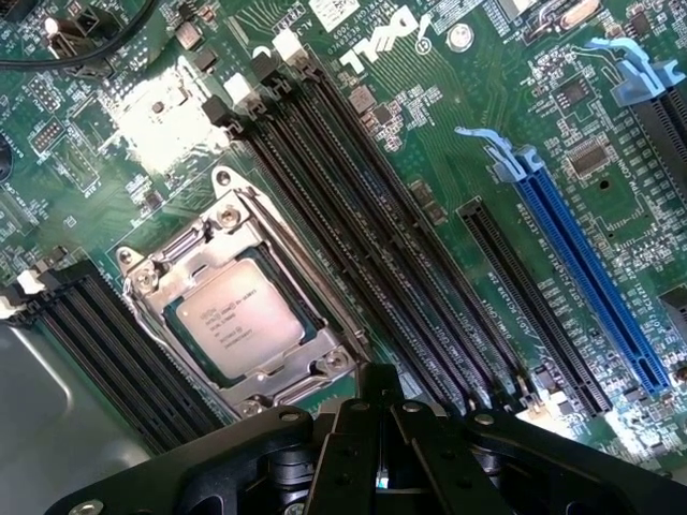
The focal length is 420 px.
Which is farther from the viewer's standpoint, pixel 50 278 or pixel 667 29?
pixel 50 278

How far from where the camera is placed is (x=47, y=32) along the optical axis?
5.69 inches

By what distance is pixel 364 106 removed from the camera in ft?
0.467

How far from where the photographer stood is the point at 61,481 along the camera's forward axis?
17.2cm

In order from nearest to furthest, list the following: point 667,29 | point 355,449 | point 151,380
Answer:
1. point 355,449
2. point 667,29
3. point 151,380

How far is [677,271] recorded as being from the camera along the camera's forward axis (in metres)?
0.143

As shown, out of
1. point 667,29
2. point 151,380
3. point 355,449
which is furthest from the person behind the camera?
point 151,380

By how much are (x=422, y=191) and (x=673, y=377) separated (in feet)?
0.378

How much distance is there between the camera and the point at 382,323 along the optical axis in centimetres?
16.2

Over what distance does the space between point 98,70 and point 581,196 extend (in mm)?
174

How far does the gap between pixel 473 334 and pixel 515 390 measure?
0.087 ft

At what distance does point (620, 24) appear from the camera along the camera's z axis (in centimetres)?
12.6

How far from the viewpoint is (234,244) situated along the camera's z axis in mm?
158

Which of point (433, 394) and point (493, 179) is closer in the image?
point (493, 179)

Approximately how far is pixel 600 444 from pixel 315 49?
183 millimetres

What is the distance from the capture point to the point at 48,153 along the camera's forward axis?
0.168 metres

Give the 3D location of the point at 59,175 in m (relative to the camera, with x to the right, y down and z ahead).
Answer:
(-0.116, -0.036, 0.170)

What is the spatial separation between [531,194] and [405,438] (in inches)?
3.38

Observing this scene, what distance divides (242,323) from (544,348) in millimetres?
116

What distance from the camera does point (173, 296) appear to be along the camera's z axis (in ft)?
0.556

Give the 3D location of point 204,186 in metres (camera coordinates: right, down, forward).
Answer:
(-0.053, -0.029, 0.162)

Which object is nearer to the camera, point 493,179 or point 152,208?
point 493,179

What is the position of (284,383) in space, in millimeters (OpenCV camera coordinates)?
(-24, 50, 174)
